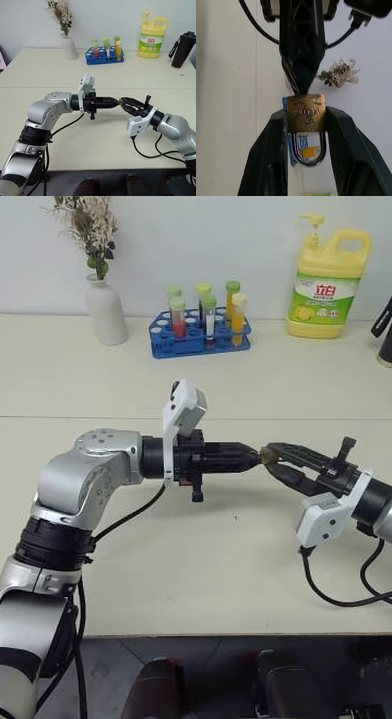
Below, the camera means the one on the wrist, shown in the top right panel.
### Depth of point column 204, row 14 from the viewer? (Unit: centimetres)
23.1 cm

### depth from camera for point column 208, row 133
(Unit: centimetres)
20.2 cm

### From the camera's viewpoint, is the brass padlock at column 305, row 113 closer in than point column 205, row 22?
Yes

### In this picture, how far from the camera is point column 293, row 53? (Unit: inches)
3.8 in

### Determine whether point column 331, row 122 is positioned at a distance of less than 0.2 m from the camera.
Yes

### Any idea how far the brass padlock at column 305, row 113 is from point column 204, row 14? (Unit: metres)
0.236 m

